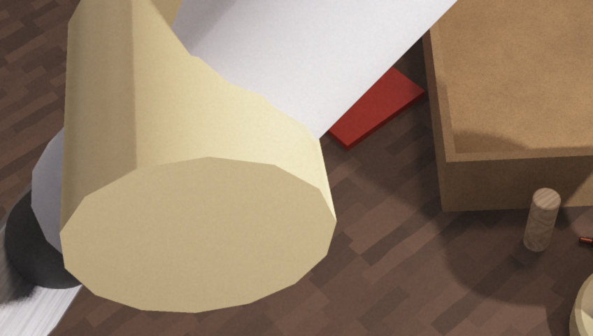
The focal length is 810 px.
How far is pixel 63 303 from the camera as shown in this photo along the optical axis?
362 millimetres

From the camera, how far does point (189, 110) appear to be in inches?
8.73

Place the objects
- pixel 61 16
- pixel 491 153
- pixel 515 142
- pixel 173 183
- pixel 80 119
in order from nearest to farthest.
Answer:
pixel 173 183, pixel 80 119, pixel 491 153, pixel 515 142, pixel 61 16

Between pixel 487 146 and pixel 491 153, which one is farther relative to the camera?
pixel 487 146

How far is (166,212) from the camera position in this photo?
228mm

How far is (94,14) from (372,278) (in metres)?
0.495

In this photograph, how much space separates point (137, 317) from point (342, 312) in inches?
7.09

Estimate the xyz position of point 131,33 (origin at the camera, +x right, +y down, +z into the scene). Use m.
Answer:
(-0.050, -0.040, 0.244)

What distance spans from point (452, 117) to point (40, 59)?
18.51 inches

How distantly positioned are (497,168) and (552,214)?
0.200 ft

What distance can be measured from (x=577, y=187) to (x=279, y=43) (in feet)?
1.813

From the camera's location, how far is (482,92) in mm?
830

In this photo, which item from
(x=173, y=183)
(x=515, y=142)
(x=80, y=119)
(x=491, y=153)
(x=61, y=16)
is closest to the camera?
(x=173, y=183)

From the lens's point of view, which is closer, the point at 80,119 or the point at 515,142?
the point at 80,119

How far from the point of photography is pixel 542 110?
808 mm

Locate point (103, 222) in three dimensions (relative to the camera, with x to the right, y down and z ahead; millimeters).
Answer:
(-54, 15, 227)

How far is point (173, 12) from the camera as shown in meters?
0.247

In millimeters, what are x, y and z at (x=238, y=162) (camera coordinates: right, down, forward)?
(-15, -2, 215)

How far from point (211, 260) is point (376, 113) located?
585mm

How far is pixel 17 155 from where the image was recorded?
33.18 inches

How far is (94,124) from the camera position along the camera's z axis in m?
0.230

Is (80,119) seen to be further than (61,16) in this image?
No

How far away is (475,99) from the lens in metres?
0.825
